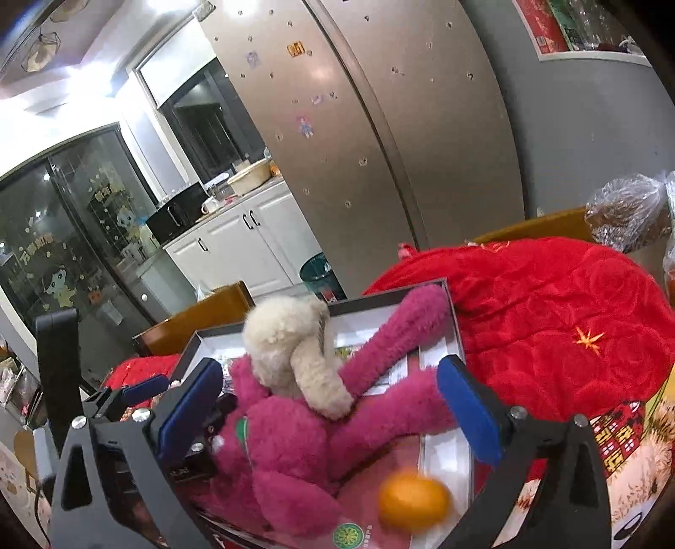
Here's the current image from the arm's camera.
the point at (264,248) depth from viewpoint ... 1618 mm.
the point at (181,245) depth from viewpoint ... 1699 mm.
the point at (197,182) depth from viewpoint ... 1687 mm.
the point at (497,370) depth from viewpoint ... 147 mm.
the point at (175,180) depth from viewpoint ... 1759 mm.
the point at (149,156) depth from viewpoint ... 1625 mm.
